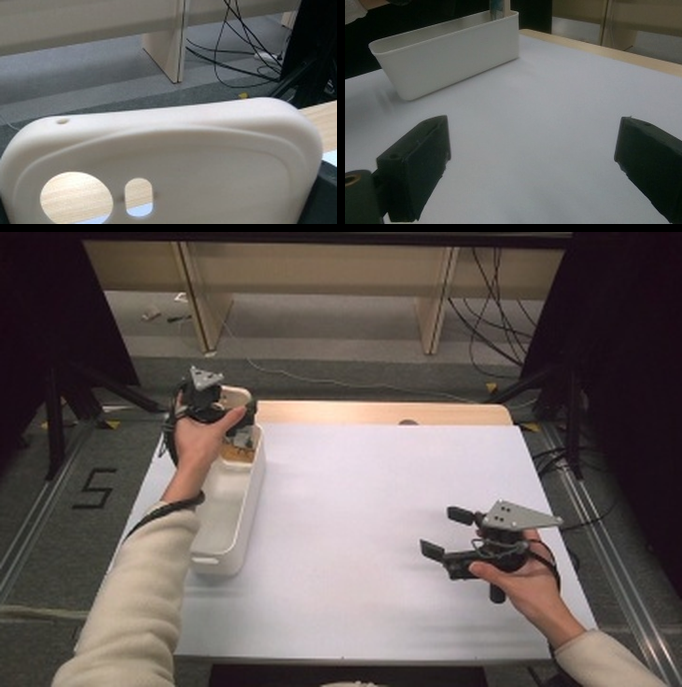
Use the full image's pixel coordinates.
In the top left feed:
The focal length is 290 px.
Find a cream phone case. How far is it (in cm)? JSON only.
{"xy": [181, 179], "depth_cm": 7.4}
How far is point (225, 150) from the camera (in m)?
0.071
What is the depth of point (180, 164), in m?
0.072
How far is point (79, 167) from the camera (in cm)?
7.0
